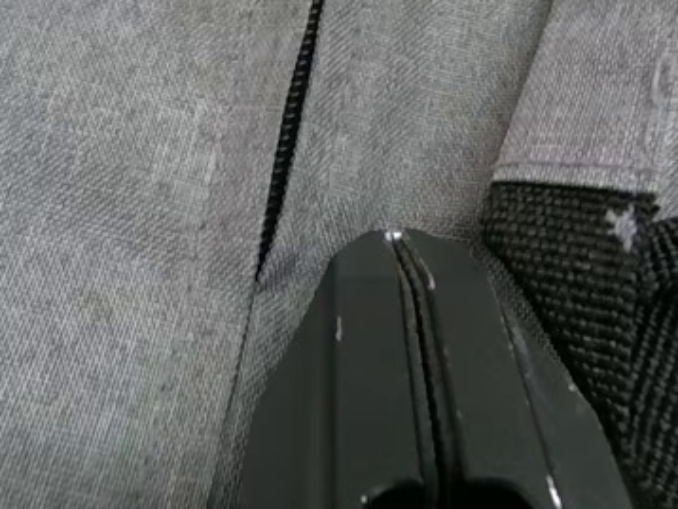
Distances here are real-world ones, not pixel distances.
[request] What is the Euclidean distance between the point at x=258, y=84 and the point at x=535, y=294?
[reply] About 4.6 cm
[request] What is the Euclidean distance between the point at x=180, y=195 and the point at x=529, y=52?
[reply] About 5.5 cm
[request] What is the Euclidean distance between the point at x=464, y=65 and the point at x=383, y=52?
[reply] About 1.2 cm
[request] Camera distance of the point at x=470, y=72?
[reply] About 10.6 cm
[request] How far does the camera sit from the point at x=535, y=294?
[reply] About 8.3 cm
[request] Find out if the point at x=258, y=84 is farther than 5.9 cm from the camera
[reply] Yep
